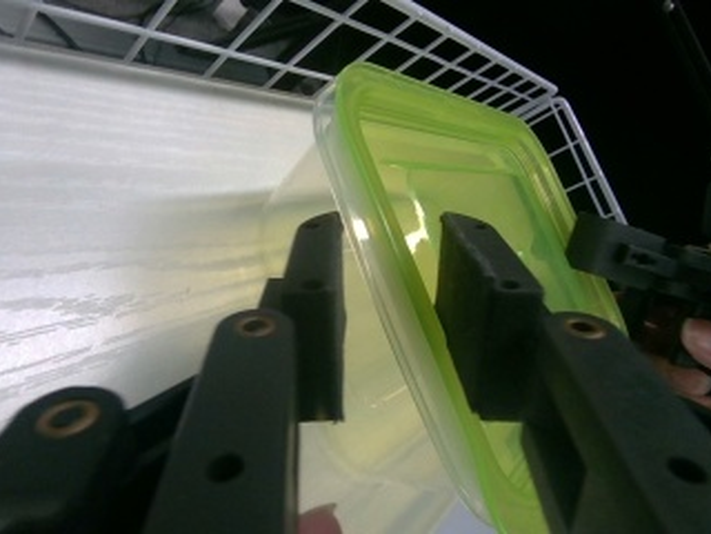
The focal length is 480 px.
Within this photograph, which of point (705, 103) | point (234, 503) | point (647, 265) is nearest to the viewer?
point (234, 503)

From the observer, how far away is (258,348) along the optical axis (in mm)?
67

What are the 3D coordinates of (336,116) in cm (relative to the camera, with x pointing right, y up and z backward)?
(-0.4, 3.1, -10.0)

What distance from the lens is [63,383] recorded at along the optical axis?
0.295ft

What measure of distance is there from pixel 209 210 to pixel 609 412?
4.25 inches

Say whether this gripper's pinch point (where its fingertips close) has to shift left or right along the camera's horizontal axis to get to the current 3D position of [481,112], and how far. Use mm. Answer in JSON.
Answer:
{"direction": "right", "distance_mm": 39}

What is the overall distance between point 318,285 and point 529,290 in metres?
0.034

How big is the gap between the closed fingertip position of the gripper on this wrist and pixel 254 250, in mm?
46

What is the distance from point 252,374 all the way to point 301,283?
0.023m

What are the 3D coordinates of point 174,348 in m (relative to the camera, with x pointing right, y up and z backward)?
(-0.041, -0.018, -0.108)

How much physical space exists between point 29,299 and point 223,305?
4.2cm

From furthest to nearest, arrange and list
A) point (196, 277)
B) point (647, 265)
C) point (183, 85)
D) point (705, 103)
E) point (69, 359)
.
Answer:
1. point (705, 103)
2. point (647, 265)
3. point (183, 85)
4. point (196, 277)
5. point (69, 359)

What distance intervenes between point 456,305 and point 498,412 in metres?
0.021

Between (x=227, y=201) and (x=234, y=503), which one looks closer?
(x=234, y=503)

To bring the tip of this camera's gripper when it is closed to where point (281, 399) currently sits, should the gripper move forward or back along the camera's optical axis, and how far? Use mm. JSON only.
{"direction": "back", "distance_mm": 50}

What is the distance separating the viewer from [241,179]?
0.144 metres

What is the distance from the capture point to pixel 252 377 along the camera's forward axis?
0.202ft

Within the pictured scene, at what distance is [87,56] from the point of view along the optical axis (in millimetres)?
121

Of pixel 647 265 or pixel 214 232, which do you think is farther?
pixel 647 265

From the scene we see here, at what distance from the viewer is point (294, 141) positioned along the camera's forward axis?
0.562 feet

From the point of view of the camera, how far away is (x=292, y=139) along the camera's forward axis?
0.558ft

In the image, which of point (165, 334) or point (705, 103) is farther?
point (705, 103)

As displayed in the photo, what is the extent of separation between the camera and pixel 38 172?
0.102 m

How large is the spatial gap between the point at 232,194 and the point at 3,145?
0.179 ft

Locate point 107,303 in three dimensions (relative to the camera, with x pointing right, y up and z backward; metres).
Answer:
(-0.052, -0.008, -0.102)

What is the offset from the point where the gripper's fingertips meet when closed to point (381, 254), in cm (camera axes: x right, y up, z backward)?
(-0.1, -0.2, 1.0)

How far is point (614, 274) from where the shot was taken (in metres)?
0.197
